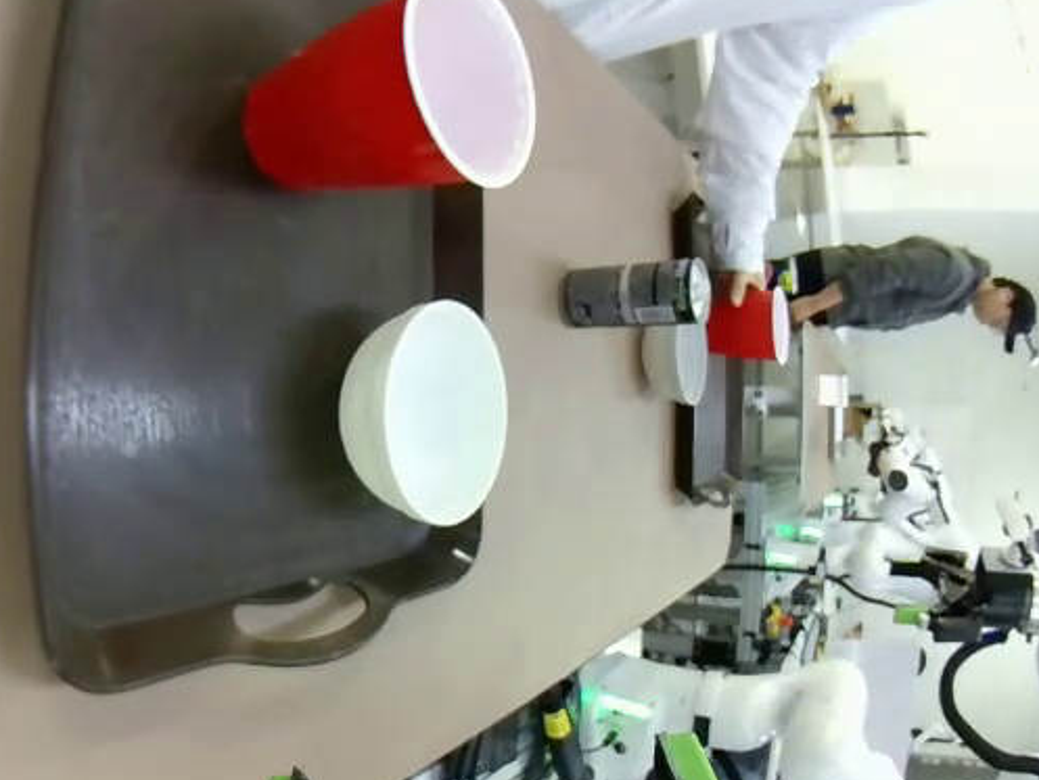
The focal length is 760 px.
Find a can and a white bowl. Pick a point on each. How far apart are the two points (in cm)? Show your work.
Can: pixel (670, 291), depth ≈ 55.1 cm
White bowl: pixel (423, 410), depth ≈ 36.1 cm
Difference in the image plane ≈ 21.1 cm
Depth difference = 55.1 - 36.1 = 19.0 cm
Distance = √(difference in the image plane² + depth difference²) = √(21.1² + 19.0²) = 28.4 cm
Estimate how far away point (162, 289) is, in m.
0.290
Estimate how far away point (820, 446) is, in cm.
253.0
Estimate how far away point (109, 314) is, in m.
0.270
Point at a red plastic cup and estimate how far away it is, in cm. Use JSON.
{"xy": [412, 97], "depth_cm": 24.8}
